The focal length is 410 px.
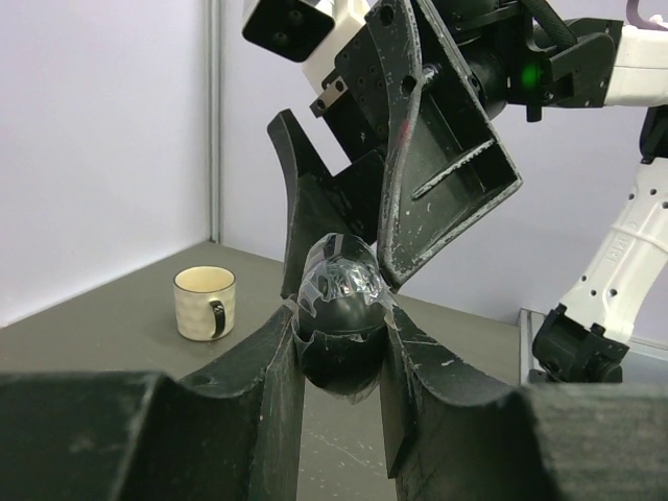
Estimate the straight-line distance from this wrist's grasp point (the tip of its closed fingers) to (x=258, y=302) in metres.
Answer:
0.608

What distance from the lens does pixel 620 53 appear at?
0.288m

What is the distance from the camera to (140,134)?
30.36 inches

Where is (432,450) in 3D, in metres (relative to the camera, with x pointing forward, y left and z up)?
(0.053, -0.012, -0.026)

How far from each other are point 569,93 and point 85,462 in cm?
31.9

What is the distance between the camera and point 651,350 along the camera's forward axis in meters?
0.706

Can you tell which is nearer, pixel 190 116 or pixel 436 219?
pixel 436 219

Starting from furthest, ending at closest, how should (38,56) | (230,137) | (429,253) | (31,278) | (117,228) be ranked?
(230,137) > (117,228) > (31,278) > (38,56) > (429,253)

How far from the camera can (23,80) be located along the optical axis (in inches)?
22.45

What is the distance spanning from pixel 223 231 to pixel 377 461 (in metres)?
0.737

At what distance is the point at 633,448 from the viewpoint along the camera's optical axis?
3.0 cm

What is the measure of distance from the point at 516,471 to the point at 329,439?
47.1 cm

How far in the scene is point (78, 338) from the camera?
22.86 inches

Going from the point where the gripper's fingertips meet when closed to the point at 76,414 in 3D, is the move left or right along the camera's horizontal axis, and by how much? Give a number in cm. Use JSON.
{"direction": "left", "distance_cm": 2.2}

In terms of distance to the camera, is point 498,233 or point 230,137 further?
point 230,137

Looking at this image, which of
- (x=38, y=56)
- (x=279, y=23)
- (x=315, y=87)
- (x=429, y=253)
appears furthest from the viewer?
(x=38, y=56)

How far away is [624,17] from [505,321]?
550mm

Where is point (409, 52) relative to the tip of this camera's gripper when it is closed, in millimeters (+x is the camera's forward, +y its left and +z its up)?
(18, -28, 101)

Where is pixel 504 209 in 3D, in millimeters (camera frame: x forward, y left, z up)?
(765, -311, 79)

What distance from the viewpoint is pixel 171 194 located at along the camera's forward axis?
0.880 m

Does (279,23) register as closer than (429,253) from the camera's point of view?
No

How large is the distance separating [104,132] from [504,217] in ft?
2.419

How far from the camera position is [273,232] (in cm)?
97.7

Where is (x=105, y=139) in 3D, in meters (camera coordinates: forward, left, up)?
(0.706, 0.408, 0.195)

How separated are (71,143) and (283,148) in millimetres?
576

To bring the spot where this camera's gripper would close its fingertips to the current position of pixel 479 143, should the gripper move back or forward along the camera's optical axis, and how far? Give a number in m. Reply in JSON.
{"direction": "forward", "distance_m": 0.031}

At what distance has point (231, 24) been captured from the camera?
0.858 m
